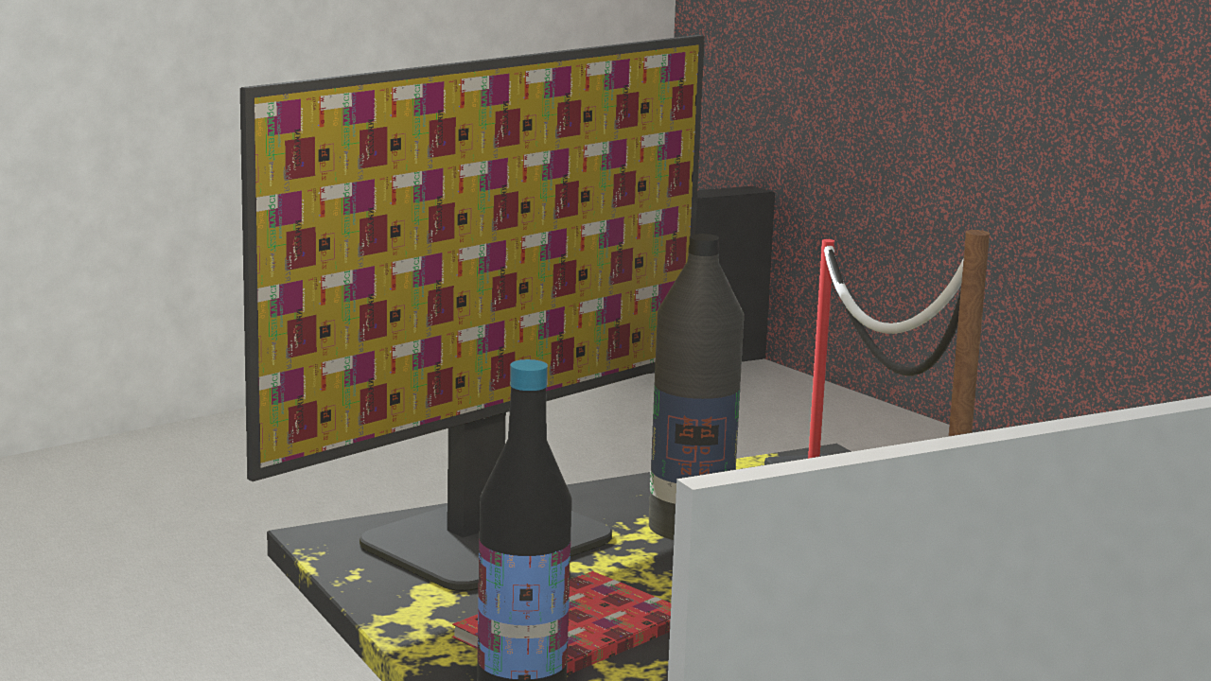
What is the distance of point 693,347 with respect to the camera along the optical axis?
2.04 meters

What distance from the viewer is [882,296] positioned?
4.92 m

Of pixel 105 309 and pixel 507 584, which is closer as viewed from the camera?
pixel 507 584

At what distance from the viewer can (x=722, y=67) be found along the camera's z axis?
17.125ft

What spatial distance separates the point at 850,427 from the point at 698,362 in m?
2.77

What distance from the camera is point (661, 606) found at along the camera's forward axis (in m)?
1.91

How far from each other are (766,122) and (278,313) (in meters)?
3.42

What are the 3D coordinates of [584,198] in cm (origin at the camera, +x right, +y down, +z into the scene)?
(-2.1, -14.3, 206.2)

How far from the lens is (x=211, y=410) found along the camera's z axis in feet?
15.45

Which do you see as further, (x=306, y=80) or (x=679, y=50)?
(x=679, y=50)

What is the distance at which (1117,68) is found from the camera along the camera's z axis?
4288 mm

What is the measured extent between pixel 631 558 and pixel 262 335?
18.29 inches

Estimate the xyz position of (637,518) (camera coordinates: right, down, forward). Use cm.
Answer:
(3.3, 18.8, 215.7)

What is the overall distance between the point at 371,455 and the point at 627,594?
2.61 m

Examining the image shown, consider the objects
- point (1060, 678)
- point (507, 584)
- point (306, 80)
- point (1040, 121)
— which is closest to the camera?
point (1060, 678)

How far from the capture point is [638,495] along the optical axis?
2.22m

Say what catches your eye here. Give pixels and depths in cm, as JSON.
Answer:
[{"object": "monitor", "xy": [458, 258], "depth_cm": 196.0}]

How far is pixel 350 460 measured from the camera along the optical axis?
4.45 meters
